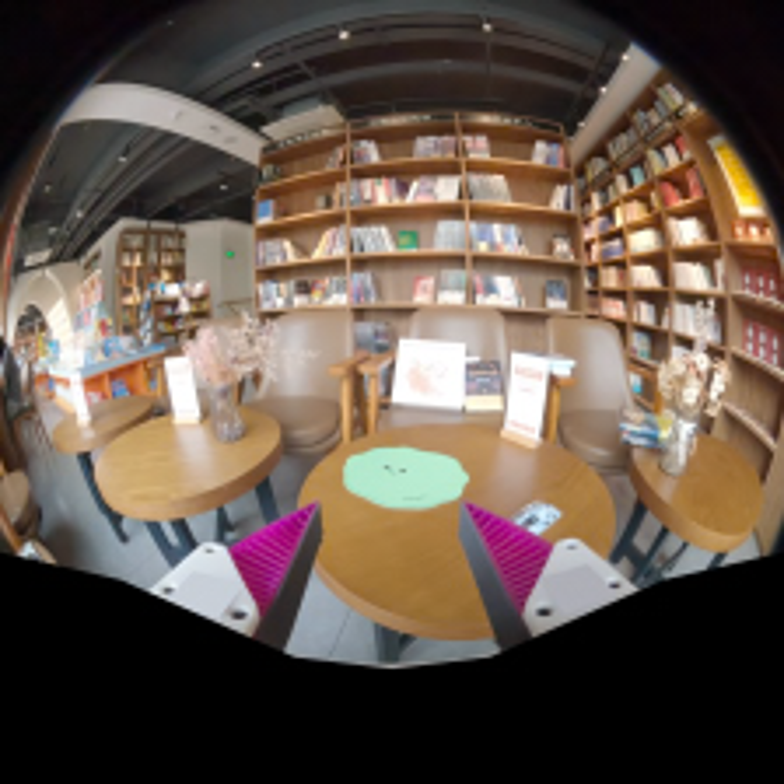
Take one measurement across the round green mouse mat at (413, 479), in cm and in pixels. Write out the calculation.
Physical size: about 24.3 cm
Endpoints: (344, 479), (467, 479)
Size in the image = 467 - 344 = 123 px
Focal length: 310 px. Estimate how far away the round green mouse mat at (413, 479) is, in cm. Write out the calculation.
Depth = focal length * physical size / size in the image = 310 * 24.3 / 123 = 61.2 cm
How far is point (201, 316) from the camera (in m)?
5.014
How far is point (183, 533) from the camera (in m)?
0.547
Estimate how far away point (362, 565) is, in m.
0.375
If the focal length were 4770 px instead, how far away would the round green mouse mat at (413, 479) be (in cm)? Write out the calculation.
Depth = focal length * physical size / size in the image = 4770 * 24.3 / 123 = 942.4 cm
